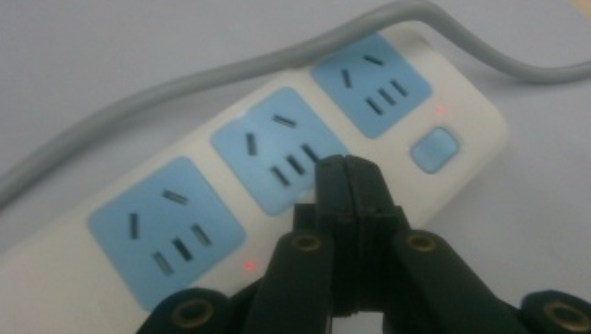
Of pixel (536, 70) and the power strip at (236, 204), the one in front from the camera's view is the power strip at (236, 204).
Of pixel (546, 263) and pixel (502, 2), the one farther from the camera is pixel (502, 2).
The nearer to the camera, of pixel (472, 256) and pixel (241, 35), is pixel (472, 256).
